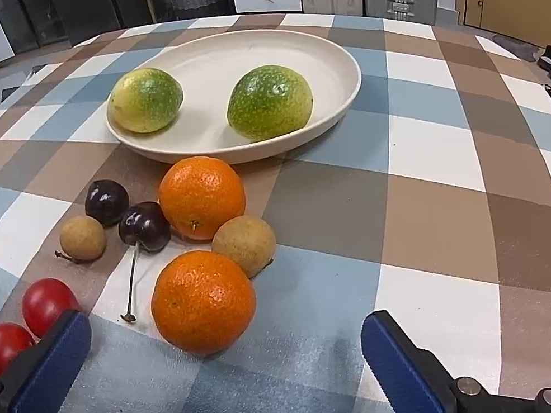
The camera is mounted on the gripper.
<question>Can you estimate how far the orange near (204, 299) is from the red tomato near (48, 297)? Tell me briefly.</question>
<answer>The Euclidean distance from the red tomato near (48, 297) to the orange near (204, 299) measures 68 mm.</answer>
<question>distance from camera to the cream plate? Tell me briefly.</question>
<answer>Seen from the camera, the cream plate lies at a depth of 312 mm.</answer>
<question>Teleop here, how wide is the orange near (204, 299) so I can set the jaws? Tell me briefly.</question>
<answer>To grasp the orange near (204, 299), the gripper must open about 40 mm.</answer>
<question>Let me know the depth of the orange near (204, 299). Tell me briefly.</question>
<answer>The orange near (204, 299) sits 122 mm from the camera.</answer>
